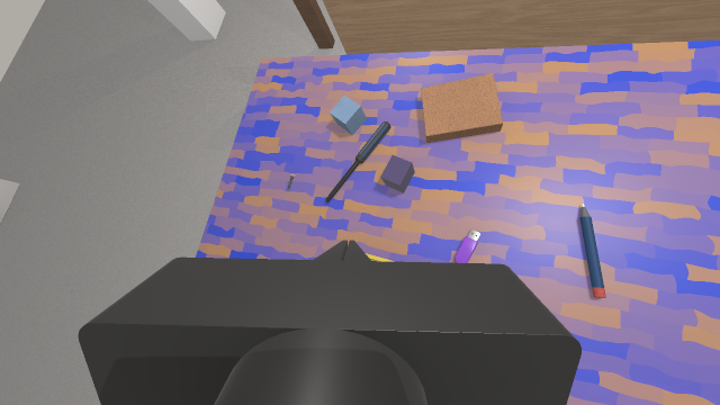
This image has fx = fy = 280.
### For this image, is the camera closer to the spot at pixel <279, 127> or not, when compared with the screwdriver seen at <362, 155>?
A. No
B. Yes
A. No

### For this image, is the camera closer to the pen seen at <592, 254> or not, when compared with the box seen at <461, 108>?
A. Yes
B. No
A. Yes

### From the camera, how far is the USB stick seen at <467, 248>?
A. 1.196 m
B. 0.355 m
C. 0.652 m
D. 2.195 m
B. 0.355 m

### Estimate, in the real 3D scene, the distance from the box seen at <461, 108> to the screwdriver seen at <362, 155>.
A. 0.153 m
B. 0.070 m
A. 0.153 m

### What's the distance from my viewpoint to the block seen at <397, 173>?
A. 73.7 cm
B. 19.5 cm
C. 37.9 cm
C. 37.9 cm

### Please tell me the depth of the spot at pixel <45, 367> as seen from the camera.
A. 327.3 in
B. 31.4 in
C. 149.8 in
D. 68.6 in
D. 68.6 in

